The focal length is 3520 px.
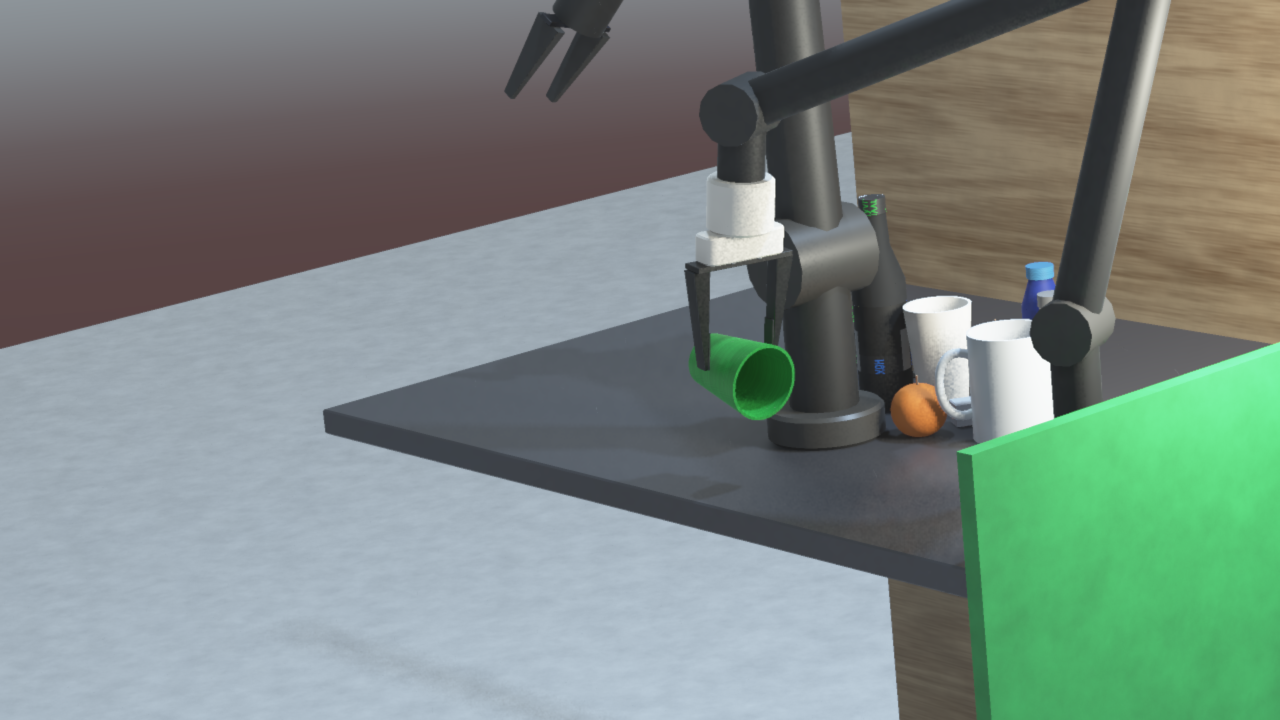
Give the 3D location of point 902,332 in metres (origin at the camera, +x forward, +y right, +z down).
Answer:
(3.840, 0.286, -0.030)

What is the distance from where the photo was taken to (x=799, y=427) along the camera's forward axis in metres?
3.713

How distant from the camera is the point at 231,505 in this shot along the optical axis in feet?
22.295

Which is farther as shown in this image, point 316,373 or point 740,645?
point 316,373

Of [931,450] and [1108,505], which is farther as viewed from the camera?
[931,450]

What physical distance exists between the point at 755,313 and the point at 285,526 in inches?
96.18

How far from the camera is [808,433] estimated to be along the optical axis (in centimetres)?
371.0

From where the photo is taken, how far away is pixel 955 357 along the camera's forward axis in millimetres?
3679

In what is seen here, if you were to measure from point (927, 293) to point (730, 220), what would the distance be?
2.930 ft

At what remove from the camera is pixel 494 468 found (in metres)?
3.842

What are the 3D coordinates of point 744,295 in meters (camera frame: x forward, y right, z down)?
(4.444, 0.132, -0.081)

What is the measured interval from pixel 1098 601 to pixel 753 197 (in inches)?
20.82

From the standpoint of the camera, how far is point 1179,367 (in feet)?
12.812

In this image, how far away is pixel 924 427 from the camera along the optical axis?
3.707 m

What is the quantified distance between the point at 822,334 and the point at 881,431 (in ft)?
0.414

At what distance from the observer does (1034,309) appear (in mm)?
3804

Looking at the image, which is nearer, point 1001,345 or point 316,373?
point 1001,345
